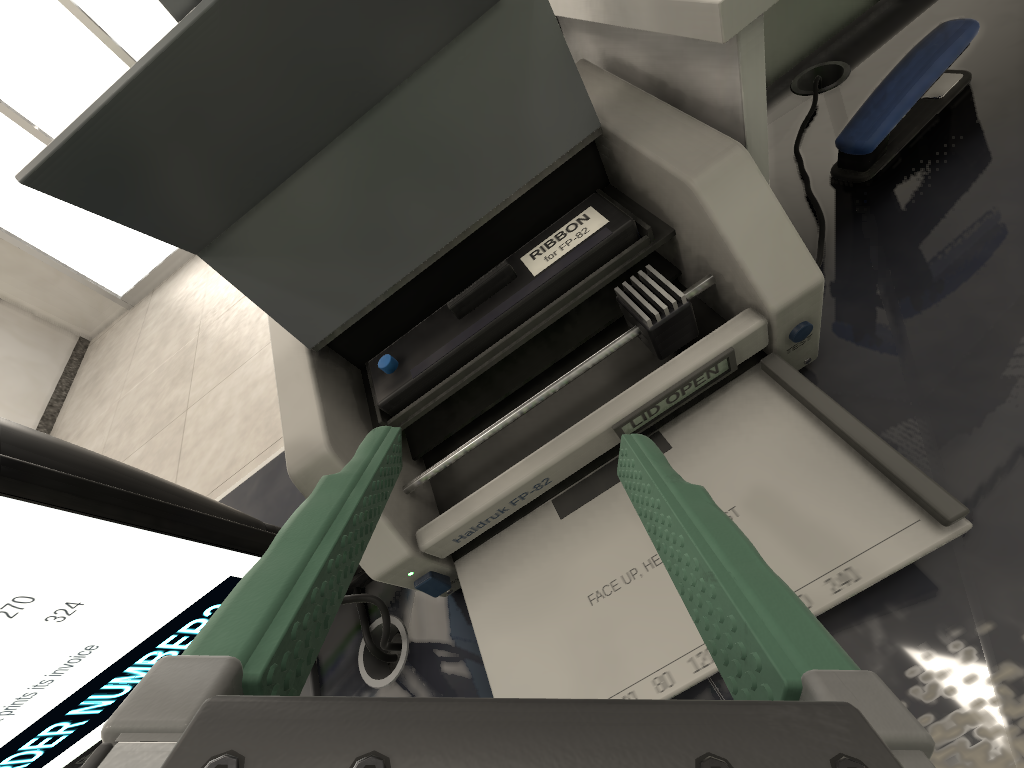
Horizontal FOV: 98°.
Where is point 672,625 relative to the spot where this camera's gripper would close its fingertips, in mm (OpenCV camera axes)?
(98, 123, 105)

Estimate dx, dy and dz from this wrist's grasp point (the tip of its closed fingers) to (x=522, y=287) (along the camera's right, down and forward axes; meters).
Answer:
(0.008, -0.101, 0.181)

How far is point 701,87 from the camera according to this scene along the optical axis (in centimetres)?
30.4

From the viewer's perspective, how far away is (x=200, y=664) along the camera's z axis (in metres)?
0.065

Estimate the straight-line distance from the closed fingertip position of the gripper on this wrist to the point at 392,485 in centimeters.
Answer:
4.5

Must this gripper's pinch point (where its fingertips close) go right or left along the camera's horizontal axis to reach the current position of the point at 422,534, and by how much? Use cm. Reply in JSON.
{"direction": "left", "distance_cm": 6.7}

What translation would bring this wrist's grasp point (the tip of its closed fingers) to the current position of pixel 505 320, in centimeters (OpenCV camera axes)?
(-0.5, -7.5, 18.0)

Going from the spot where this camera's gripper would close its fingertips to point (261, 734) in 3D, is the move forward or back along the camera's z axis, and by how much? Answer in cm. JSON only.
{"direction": "back", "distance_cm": 11.7}

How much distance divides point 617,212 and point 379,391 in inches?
9.31

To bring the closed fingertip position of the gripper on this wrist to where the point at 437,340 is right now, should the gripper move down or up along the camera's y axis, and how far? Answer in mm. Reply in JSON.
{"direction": "up", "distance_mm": 61}

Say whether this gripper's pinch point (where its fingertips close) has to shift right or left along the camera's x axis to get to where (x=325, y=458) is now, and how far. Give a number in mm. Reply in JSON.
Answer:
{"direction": "left", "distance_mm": 131}

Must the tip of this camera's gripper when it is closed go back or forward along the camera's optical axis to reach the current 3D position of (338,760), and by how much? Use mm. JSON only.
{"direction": "back", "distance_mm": 119}

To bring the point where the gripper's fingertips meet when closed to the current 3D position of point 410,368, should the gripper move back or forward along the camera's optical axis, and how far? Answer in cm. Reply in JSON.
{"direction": "forward", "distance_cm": 19.6}

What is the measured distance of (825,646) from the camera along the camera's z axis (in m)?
0.076

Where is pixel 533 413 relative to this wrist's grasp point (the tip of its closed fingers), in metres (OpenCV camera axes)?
(0.020, 0.002, 0.235)

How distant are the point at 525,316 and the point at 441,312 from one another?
7.8 centimetres

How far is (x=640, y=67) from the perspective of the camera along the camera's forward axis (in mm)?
350

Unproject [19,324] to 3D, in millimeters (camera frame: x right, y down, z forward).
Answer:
(-4388, -530, 3945)

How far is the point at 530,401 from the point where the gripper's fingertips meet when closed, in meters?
0.183

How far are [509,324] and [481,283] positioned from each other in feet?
0.127
